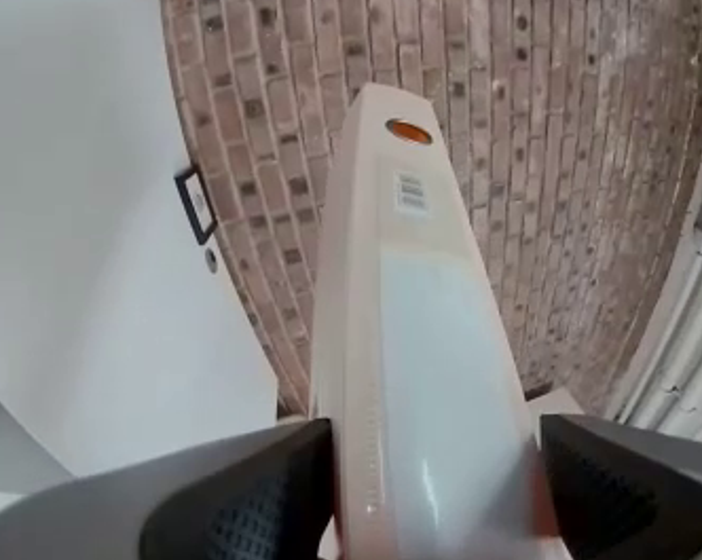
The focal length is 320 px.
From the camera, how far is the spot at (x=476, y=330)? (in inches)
Somewhere near 4.0 inches.
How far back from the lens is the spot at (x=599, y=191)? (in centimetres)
The camera is 83.1 centimetres from the spot at (x=599, y=191).
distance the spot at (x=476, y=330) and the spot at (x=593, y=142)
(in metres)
About 1.035 metres.
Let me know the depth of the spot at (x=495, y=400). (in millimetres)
Roughly 90 millimetres.
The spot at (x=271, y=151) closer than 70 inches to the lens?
yes
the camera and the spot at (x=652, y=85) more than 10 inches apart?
yes
